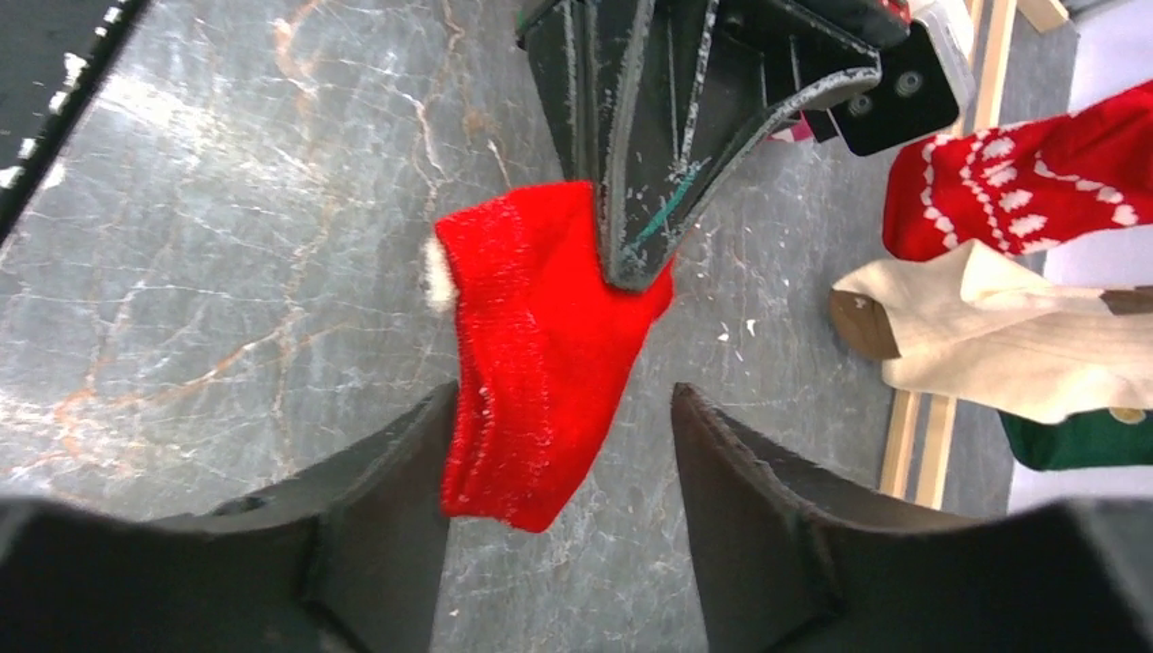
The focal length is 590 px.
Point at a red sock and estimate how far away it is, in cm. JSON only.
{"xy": [1019, 187], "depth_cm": 28.3}
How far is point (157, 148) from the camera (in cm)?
23.5
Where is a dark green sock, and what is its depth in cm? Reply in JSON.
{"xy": [1103, 438], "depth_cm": 35.1}
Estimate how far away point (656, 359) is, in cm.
34.8
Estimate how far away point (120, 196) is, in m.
0.229
